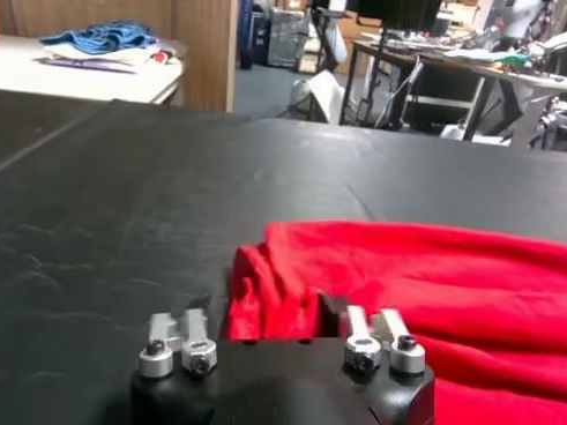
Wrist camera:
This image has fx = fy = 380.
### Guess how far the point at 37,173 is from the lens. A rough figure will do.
roughly 33 centimetres

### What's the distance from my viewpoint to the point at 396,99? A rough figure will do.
roughly 216 centimetres

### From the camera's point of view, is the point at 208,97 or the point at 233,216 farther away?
the point at 208,97

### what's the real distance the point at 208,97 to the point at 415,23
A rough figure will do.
roughly 144 centimetres

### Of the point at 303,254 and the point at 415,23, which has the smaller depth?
the point at 303,254

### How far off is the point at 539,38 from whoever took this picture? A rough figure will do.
roughly 250 centimetres

